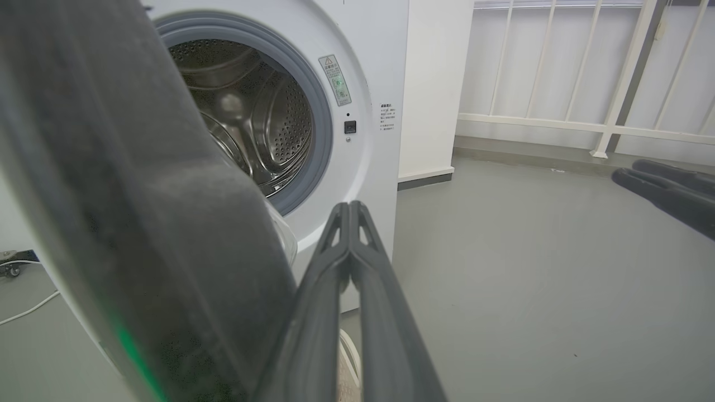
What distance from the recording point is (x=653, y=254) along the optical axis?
854mm

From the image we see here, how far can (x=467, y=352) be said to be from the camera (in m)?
0.611

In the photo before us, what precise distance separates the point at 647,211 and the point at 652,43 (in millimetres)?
895

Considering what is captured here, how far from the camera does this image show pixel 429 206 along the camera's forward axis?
118.6cm

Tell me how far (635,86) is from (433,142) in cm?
117.3

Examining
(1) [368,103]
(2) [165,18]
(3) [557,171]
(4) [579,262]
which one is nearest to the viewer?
(2) [165,18]

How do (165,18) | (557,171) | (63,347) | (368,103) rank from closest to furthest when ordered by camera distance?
(165,18), (368,103), (63,347), (557,171)

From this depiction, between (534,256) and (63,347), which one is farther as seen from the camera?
(534,256)

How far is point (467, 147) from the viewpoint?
5.689 feet

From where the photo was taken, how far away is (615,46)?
1.352 meters

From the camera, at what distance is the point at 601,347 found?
0.599 m

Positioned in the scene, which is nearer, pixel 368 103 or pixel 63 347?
pixel 368 103

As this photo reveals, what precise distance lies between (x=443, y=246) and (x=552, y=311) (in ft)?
1.151

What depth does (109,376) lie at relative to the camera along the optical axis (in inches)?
22.09

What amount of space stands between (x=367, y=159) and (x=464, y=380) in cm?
49.7

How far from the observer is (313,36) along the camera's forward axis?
41.2cm

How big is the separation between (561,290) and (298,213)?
763 millimetres

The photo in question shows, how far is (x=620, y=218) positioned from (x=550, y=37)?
1.065m

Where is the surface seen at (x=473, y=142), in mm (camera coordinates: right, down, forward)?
(782, -339, 1806)

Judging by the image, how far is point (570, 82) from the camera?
60.04 inches

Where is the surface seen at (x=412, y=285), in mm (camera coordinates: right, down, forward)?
(168, 268, 799)

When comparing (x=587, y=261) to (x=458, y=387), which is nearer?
(x=458, y=387)

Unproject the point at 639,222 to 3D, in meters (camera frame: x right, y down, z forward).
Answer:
(1.113, 0.114, 1.018)
